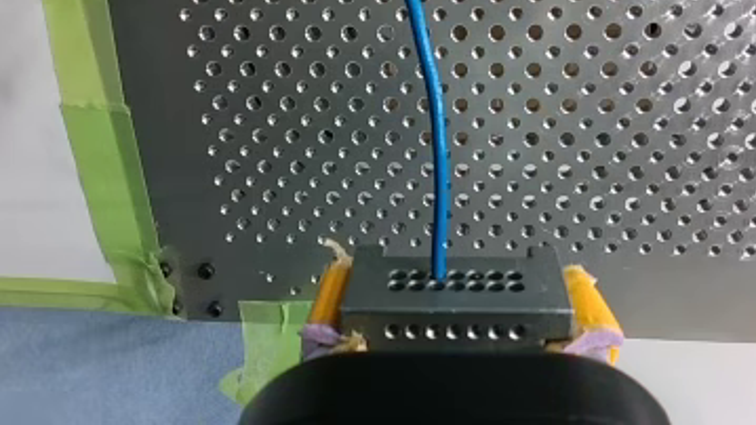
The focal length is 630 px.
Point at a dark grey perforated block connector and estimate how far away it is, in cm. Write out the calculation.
Pixel: (453, 310)
Opposite edges: (344, 297), (568, 302)
Apparent span = sqrt((568 - 344)^2 + (302 - 297)^2) = 224 px
Physical span: about 4.0 cm
Depth = focal length * physical span / apparent span = 630 * 4.0 / 224 = 11.2 cm
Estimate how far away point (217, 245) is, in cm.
41.4
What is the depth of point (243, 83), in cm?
36.3
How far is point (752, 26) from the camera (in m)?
0.324
